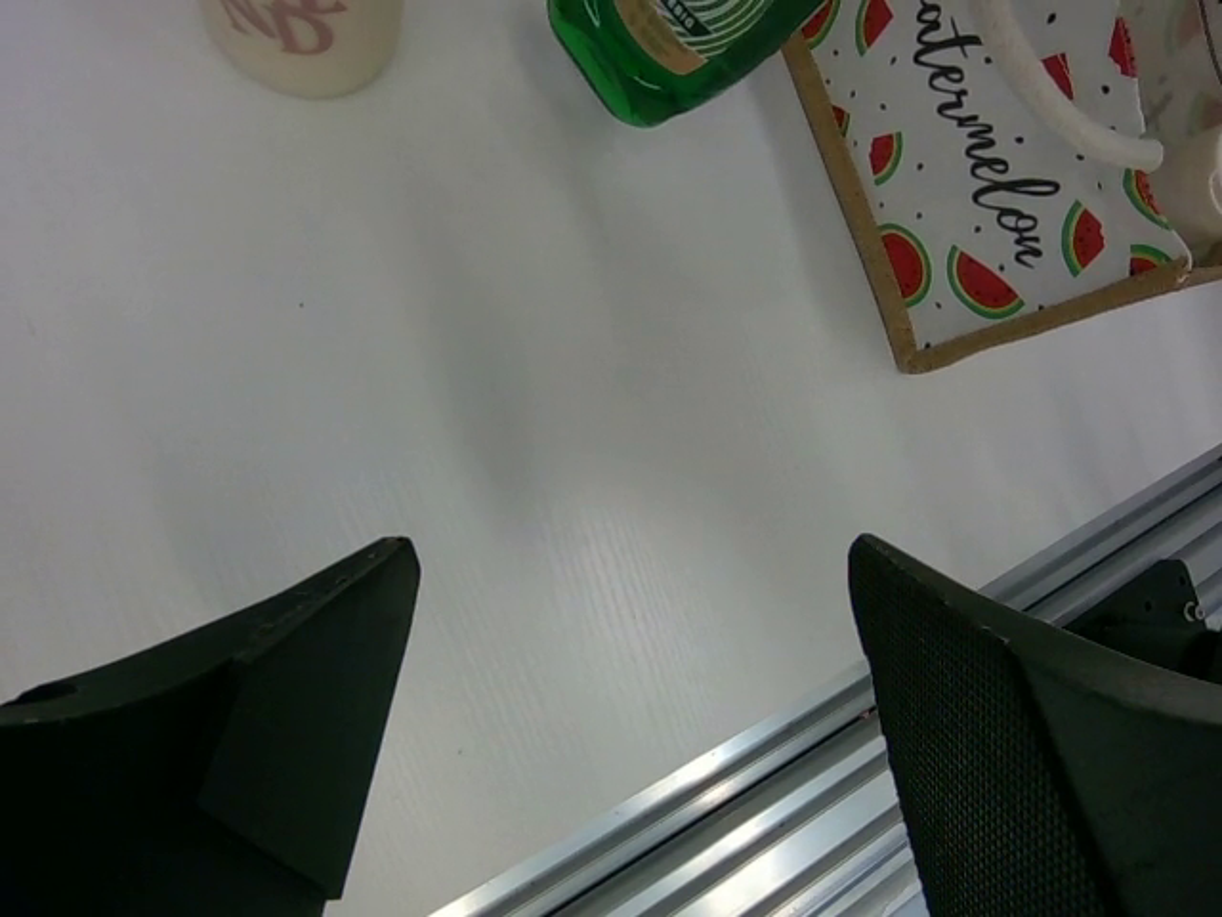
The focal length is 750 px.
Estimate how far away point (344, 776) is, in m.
0.117
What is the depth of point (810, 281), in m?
0.406
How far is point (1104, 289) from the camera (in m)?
0.314
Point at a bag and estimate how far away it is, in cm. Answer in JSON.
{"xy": [995, 234], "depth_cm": 35.9}
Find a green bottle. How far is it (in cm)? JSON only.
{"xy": [655, 58], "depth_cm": 26.7}
